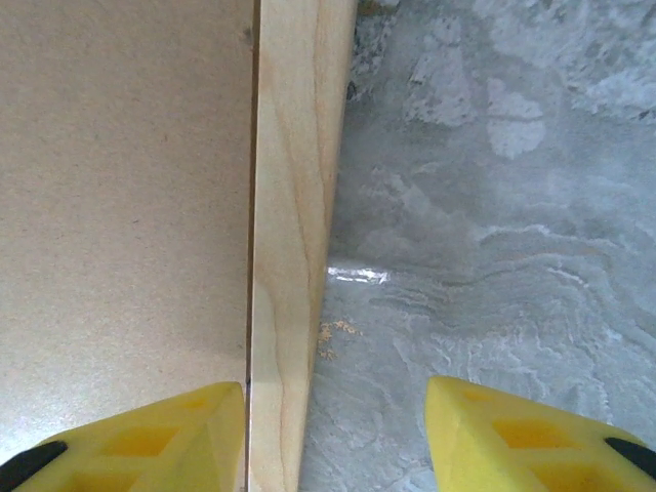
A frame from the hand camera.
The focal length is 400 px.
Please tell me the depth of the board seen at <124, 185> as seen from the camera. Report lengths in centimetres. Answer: ~8.5 centimetres
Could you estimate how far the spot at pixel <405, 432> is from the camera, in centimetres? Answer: ~12.6 centimetres
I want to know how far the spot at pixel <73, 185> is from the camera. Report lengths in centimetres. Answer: ~8.5 centimetres
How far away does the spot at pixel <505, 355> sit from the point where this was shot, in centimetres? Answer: ~10.9 centimetres
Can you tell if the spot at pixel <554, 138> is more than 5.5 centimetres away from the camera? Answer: yes
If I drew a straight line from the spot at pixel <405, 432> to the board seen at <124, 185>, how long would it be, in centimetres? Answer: ~10.7 centimetres
